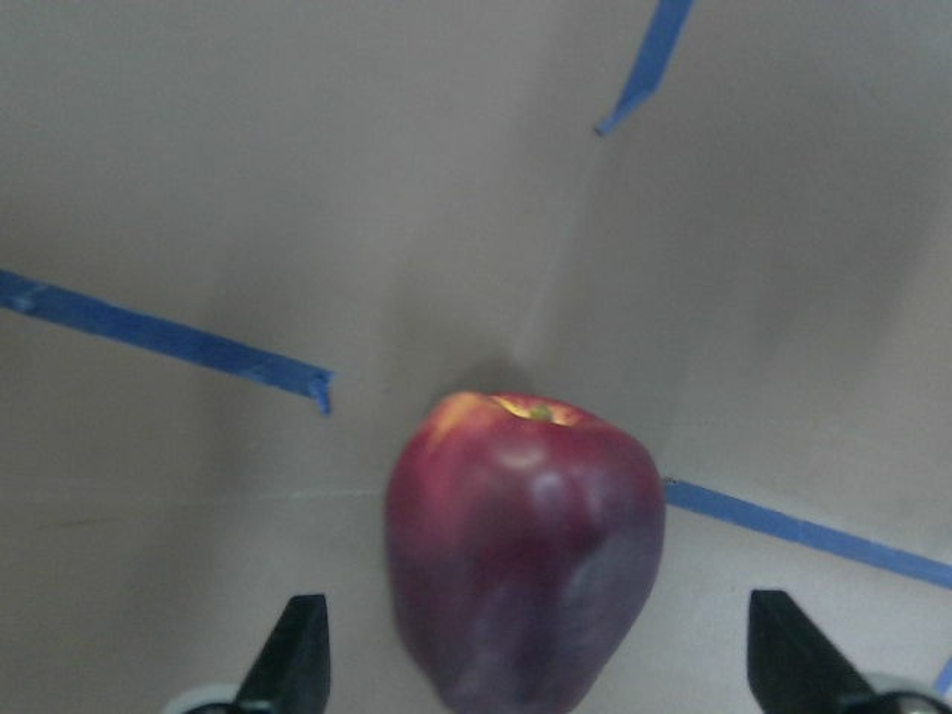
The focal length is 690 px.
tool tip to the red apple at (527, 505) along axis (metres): 0.013
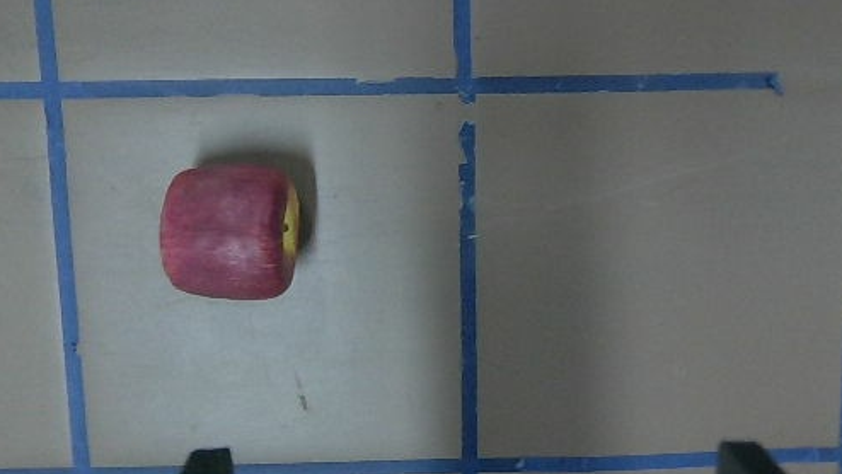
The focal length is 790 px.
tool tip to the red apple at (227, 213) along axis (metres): 0.256
